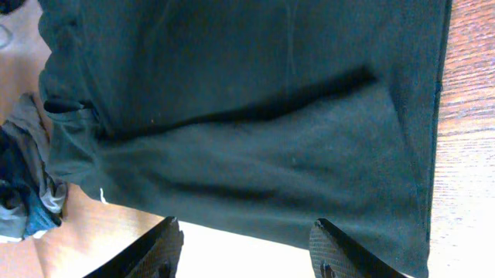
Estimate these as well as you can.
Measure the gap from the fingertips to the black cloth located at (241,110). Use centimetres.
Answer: 15.7 cm
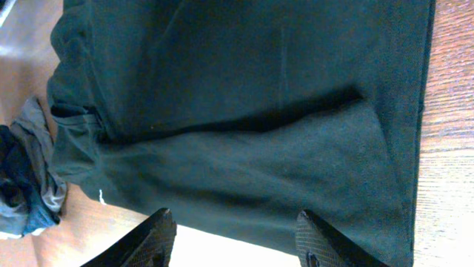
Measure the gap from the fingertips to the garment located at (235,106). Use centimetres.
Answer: 16.2 cm
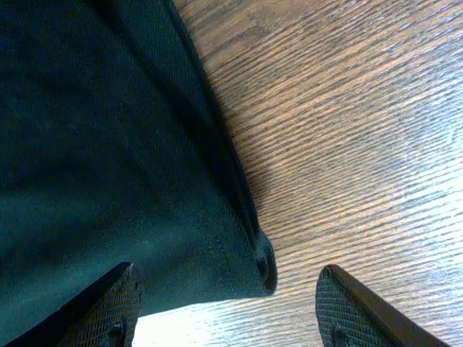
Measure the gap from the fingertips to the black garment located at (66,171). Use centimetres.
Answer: 9.3 cm
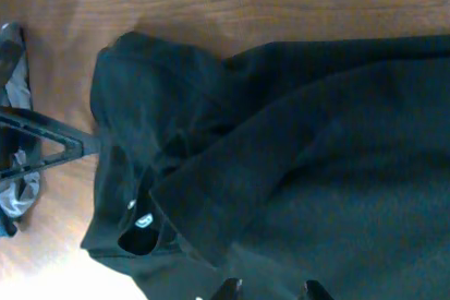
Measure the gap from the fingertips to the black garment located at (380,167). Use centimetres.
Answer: 11.8 cm
